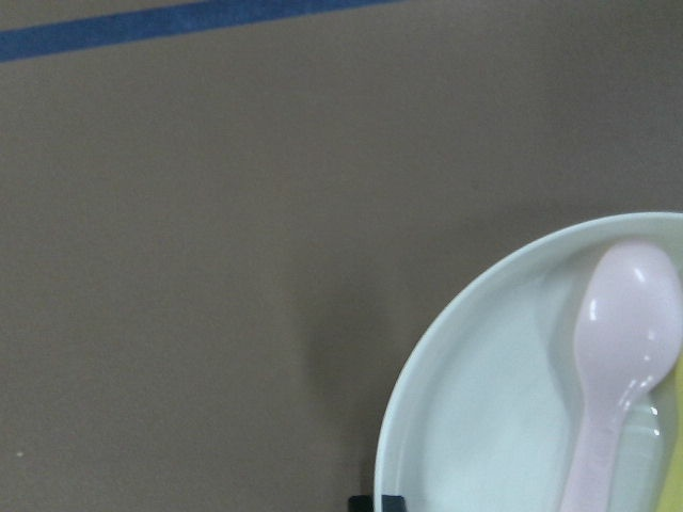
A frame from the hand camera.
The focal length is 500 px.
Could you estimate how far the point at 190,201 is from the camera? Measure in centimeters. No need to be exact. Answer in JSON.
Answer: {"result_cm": 16}
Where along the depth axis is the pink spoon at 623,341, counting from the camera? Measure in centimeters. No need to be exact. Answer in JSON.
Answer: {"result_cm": 15}
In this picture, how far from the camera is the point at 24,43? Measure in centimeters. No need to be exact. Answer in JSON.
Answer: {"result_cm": 16}
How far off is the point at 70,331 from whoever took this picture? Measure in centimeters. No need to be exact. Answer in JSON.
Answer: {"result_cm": 16}
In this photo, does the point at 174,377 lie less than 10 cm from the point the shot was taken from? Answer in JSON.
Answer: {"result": false}
